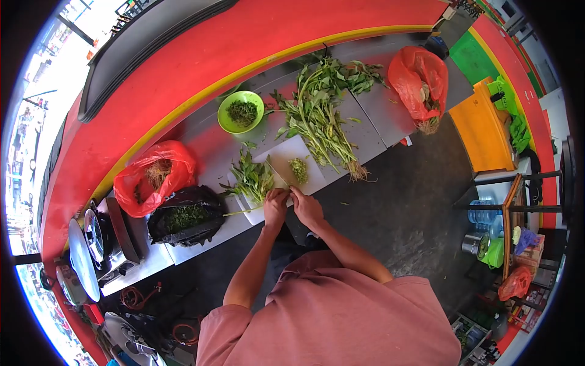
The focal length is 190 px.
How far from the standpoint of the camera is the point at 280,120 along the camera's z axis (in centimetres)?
66.5

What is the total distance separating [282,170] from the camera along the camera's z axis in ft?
2.10

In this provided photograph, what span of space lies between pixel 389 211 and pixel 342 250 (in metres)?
1.26

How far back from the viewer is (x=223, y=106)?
2.084ft

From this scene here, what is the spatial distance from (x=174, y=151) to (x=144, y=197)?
0.29 m

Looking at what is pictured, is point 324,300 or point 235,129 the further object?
point 235,129

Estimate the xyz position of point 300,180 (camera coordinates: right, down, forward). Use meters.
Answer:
(0.033, -0.010, 0.634)

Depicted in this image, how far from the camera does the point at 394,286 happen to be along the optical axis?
28.8 centimetres

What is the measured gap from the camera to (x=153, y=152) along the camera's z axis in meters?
0.57

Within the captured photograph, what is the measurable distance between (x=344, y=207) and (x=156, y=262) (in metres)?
1.38

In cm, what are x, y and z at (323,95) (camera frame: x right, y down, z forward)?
(12.4, -32.9, 63.7)

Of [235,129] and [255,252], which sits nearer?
[255,252]

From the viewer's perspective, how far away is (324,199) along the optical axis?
59.83 inches

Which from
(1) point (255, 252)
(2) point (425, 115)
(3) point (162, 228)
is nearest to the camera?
(1) point (255, 252)

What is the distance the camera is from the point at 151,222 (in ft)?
1.73

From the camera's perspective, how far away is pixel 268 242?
1.619 ft

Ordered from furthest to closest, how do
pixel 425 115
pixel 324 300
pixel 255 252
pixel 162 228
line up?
pixel 162 228
pixel 425 115
pixel 255 252
pixel 324 300

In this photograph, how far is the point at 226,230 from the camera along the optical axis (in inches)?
25.15

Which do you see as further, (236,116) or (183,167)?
(236,116)

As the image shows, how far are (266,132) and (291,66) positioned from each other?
1.135 ft

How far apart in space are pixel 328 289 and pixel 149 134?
782mm

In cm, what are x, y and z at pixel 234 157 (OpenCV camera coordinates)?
(-20.5, -9.8, 66.4)

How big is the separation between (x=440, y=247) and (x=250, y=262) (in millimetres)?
2027
